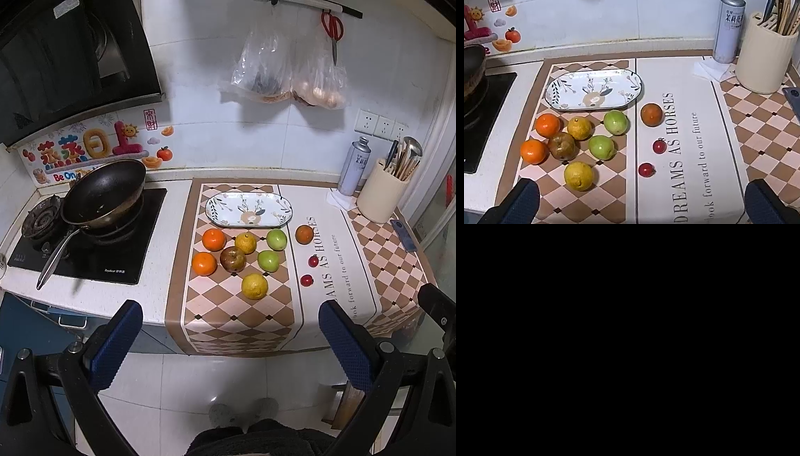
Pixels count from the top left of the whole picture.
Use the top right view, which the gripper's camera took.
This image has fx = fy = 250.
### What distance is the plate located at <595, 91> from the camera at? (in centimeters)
70.1 centimeters

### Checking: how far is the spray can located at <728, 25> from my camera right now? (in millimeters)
674 millimeters

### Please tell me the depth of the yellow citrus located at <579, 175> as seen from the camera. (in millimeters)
468 millimeters

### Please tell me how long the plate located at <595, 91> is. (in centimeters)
28.3 centimeters

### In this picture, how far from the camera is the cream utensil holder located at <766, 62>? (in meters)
0.597 meters

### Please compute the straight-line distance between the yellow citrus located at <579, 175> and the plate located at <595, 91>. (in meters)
0.296 meters

